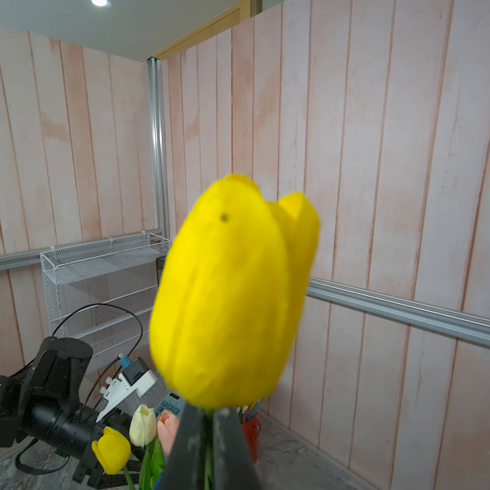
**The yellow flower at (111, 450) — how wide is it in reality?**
approximately 1.7 inches

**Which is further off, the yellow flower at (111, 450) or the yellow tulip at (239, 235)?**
the yellow flower

